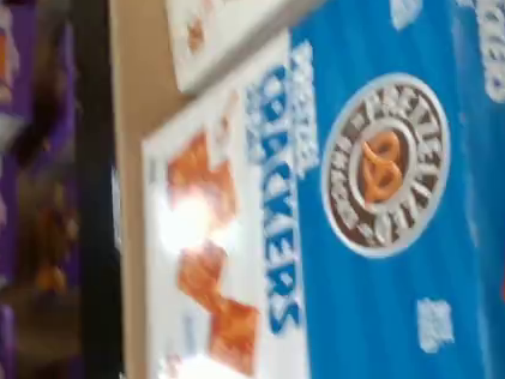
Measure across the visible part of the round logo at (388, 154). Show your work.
True size ≈ 5.6 cm
Opposite edges: (357, 252), (413, 77)
Apparent size = √((413 − 357)² + (252 − 77)²) = 184 px
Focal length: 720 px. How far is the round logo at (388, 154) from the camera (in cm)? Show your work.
Distance from the camera = focal length × true size / apparent size = 720 × 5.6 / 184 = 21.9 cm
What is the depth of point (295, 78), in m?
0.265
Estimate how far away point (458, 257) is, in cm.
19.3
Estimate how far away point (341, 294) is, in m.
0.230
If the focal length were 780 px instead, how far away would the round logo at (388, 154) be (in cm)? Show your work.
Distance from the camera = focal length × true size / apparent size = 780 × 5.6 / 184 = 23.7 cm
